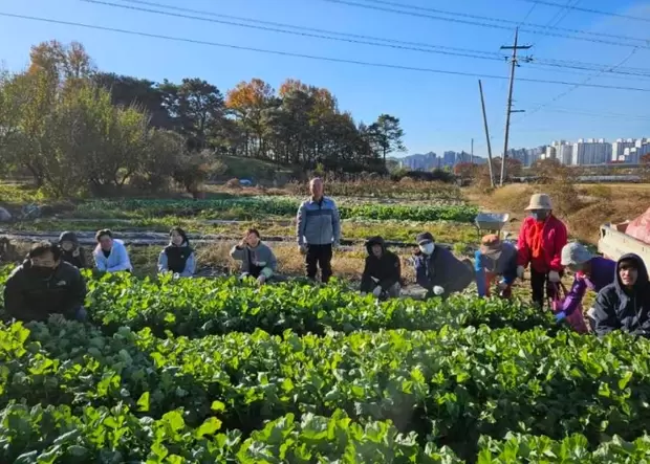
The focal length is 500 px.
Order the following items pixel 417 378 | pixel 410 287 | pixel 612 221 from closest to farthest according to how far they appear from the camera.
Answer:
pixel 417 378, pixel 410 287, pixel 612 221

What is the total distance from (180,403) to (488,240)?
447cm

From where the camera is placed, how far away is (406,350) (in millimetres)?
3393

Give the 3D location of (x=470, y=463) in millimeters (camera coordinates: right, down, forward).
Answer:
(817, 1304, 2801)

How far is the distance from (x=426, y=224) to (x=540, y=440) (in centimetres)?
1486

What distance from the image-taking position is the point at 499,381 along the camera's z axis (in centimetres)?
305

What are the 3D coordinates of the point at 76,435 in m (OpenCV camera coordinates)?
(-1.12, 0.92, 2.24)

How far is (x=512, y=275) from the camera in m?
6.27

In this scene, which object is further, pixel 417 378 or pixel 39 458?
pixel 417 378

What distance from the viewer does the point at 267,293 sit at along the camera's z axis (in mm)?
5316

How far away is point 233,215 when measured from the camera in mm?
18250

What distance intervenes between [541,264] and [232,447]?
15.8 ft

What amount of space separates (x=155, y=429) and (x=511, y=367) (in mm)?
2120

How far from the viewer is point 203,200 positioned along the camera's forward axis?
75.7ft

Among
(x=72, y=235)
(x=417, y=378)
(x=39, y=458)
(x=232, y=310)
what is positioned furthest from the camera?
(x=72, y=235)

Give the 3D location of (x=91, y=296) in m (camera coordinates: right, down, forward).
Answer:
(-2.51, 0.70, 5.35)

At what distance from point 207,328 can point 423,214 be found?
49.4ft

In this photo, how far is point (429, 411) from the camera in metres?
2.94

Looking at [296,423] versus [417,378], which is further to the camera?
[417,378]

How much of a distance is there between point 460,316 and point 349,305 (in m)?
1.07

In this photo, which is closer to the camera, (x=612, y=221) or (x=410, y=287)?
(x=410, y=287)

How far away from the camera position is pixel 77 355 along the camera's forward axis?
3.58m

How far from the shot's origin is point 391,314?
4766mm
